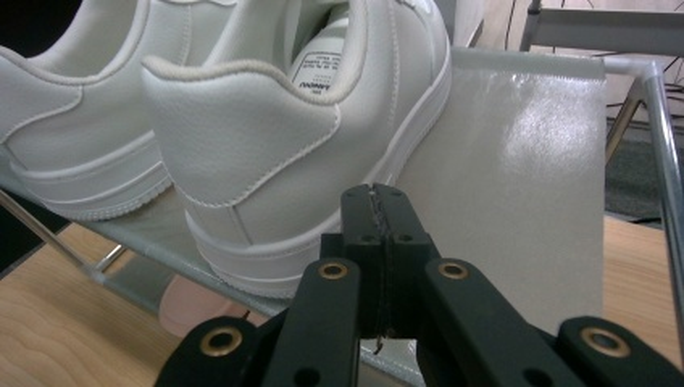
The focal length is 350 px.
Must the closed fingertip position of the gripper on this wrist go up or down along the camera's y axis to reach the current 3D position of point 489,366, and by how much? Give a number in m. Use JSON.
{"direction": "down", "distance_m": 0.018}

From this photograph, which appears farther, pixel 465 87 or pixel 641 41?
pixel 641 41

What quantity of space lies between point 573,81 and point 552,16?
139.2 centimetres

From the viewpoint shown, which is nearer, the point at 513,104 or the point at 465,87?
the point at 513,104

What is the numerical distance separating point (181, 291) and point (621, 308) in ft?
1.35

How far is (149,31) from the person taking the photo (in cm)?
18.3

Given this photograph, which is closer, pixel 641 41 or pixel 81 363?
pixel 81 363

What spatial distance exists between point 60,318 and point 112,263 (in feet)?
0.24

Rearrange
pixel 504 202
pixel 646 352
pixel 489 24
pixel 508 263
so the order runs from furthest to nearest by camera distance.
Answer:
pixel 489 24, pixel 504 202, pixel 508 263, pixel 646 352

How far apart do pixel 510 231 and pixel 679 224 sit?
0.223 feet

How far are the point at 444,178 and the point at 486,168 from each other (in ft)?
0.09

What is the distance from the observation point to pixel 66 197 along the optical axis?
18.7 cm

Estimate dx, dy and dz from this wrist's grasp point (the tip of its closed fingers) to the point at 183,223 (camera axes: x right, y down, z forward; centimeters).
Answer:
(-9.8, 1.1, 8.5)

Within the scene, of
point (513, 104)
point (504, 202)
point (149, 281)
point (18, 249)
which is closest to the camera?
point (504, 202)

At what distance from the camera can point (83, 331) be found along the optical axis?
0.37m

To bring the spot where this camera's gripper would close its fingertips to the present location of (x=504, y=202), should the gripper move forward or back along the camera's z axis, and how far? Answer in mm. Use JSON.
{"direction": "forward", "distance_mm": 77}

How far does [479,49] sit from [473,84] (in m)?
0.05

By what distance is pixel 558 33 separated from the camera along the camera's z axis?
4.452 feet

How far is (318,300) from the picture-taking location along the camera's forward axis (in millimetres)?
62

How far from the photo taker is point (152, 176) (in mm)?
204

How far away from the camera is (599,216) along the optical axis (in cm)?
17.4

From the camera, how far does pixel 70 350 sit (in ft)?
1.17

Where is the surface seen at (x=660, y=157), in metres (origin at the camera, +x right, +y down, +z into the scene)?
(0.171, -0.019, 0.187)

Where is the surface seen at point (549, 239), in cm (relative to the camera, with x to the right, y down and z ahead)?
(10.1, 2.3, 16.9)

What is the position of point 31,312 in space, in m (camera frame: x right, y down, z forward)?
(-0.351, 0.135, 0.395)

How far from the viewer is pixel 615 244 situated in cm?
35.8

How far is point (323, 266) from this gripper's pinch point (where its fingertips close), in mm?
43
